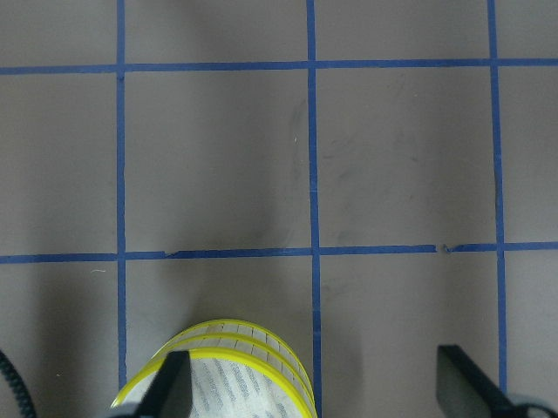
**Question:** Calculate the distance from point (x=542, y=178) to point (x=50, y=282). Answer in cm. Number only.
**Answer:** 64.4

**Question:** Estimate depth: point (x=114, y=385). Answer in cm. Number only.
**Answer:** 50.5

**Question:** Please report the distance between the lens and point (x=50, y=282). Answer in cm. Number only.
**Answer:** 50.5

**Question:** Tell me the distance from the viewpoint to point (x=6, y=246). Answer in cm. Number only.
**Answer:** 50.4

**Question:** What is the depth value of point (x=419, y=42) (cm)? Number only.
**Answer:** 52.1

